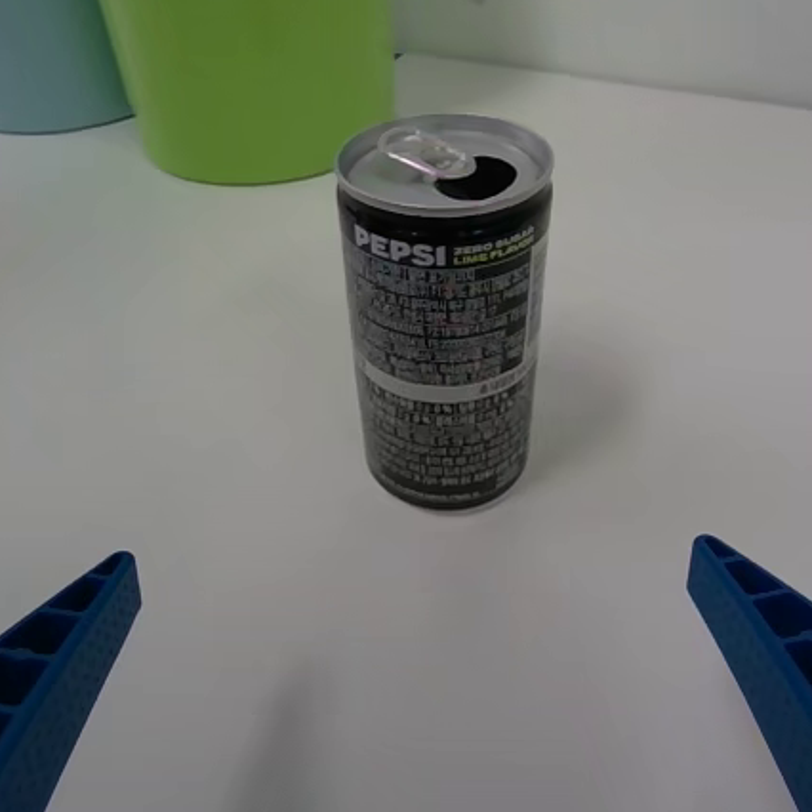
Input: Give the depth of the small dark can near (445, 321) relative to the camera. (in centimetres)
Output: 17.7 cm.
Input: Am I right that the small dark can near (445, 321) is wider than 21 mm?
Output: Yes
